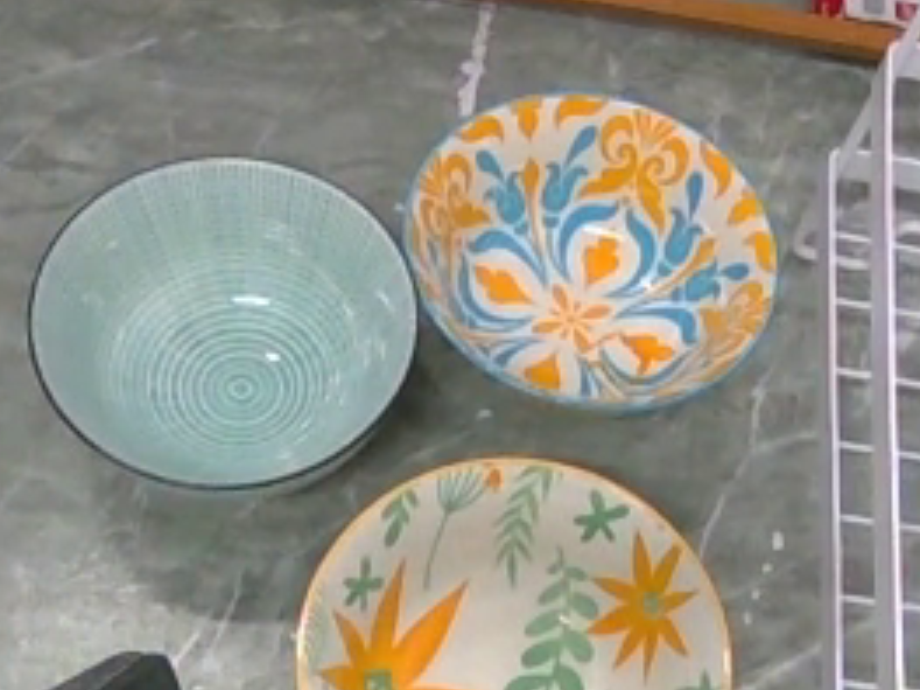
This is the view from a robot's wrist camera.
Do you know how wide the floral bowl at (x=585, y=243) is, in centimeters? Format: JSON
Answer: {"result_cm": 12.0}
Width across the teal bowl at (x=222, y=306), please. [centimeters] Format: JSON
Answer: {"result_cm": 11.1}
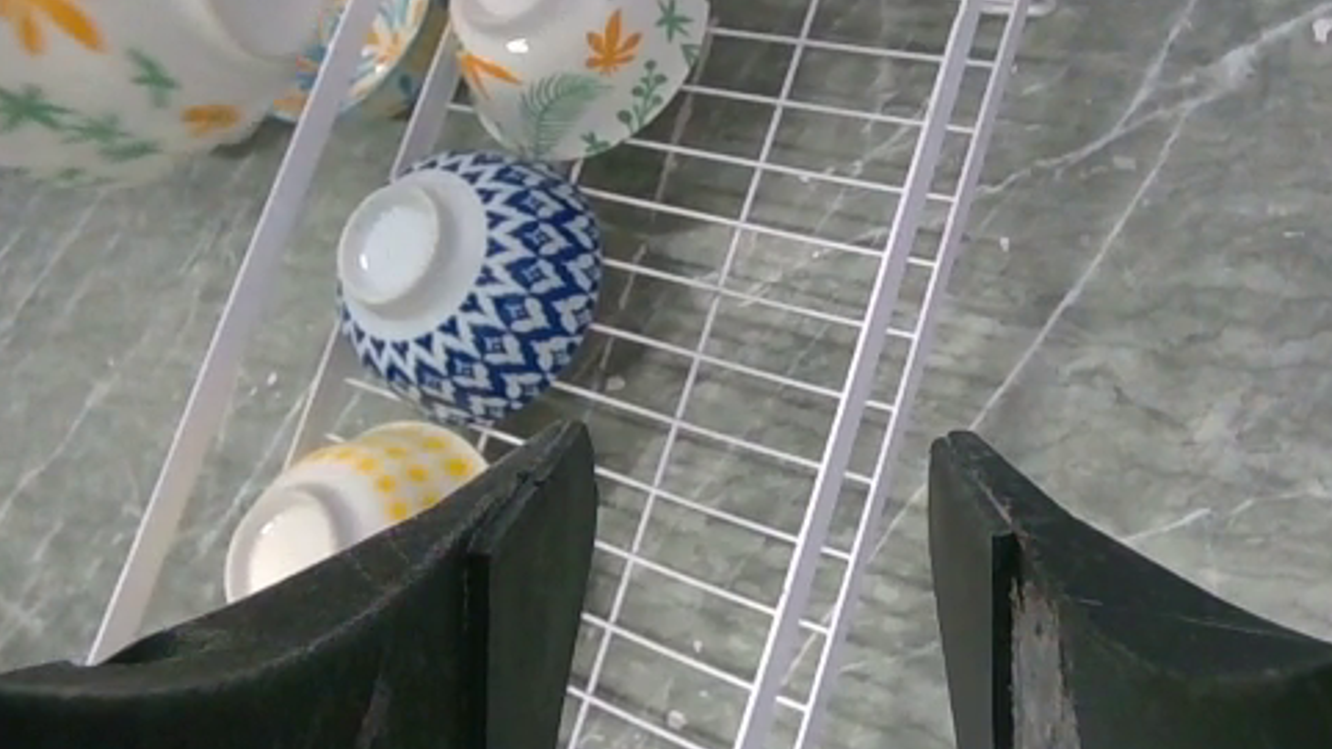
Do you know how wide the blue-and-white bowl at (x=471, y=258) is, in centimeters? Format: JSON
Answer: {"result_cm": 9.6}
